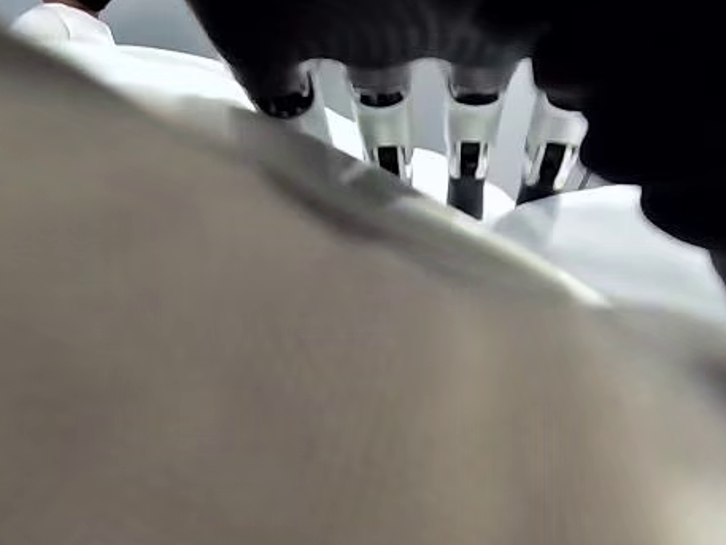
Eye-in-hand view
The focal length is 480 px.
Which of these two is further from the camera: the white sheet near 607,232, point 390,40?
white sheet near 607,232

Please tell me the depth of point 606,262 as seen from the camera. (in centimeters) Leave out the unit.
10.9

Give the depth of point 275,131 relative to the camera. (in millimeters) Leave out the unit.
75

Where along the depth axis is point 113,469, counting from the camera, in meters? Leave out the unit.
0.036

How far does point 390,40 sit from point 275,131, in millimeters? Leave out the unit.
21

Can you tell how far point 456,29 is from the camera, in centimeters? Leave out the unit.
5.6

